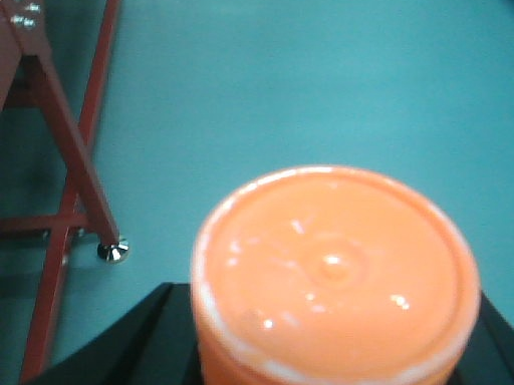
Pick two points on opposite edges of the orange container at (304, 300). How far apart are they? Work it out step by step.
Physical size ~ 5.1 cm
Opposite edges: (192, 300), (478, 300)
Size in pixels = 478 - 192 = 286 px
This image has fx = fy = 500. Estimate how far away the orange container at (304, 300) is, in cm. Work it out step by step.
Distance from the camera = focal length * physical size / size in pixels = 500 * 5.1 / 286 = 8.9 cm
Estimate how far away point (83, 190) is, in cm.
108.1
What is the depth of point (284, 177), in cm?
10.6
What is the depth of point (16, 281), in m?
1.22
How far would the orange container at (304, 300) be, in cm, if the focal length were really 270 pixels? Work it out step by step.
Distance from the camera = focal length * physical size / size in pixels = 270 * 5.1 / 286 = 4.8 cm
